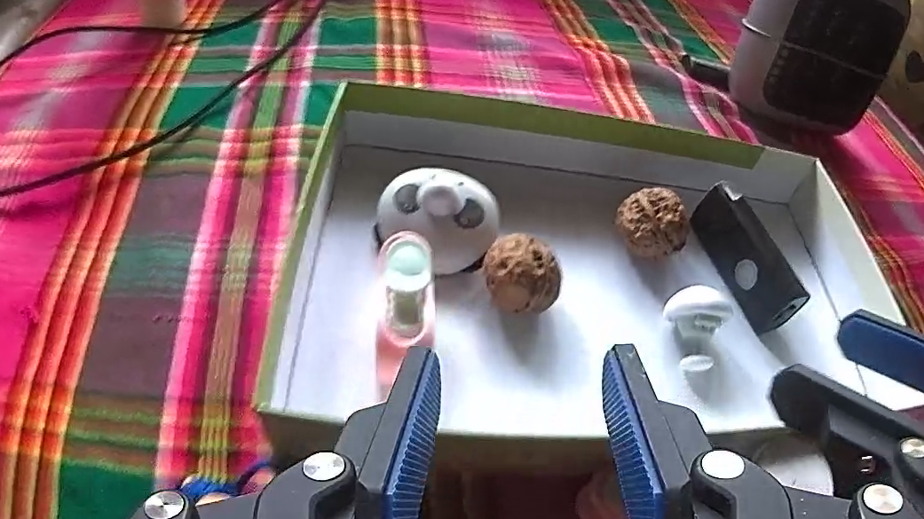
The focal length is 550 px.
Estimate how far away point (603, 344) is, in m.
0.197
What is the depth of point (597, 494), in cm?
13.9
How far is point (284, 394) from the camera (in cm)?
14.7
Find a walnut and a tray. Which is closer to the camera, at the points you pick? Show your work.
Walnut: pixel (651, 221), depth ≈ 21.5 cm
Tray: pixel (517, 377), depth ≈ 18.0 cm
Comparison: 18.0 < 21.5
Answer: tray
